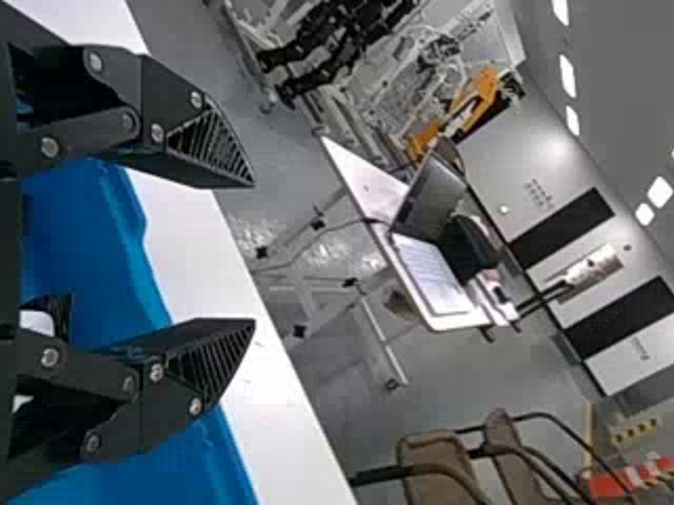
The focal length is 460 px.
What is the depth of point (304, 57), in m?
3.196
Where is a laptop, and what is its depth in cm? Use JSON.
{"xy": [437, 190], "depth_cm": 126.8}
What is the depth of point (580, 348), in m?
8.993
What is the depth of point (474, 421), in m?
3.039
